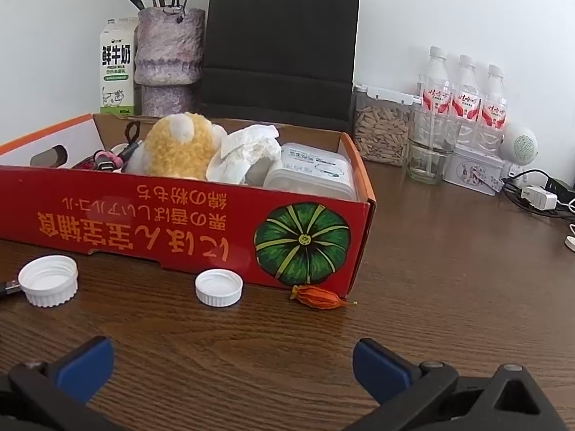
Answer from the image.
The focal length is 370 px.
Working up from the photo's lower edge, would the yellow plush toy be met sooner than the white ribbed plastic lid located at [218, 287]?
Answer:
no
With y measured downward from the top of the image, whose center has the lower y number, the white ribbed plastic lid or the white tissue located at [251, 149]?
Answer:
the white tissue
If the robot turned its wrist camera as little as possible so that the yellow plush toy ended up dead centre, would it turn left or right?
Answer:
left
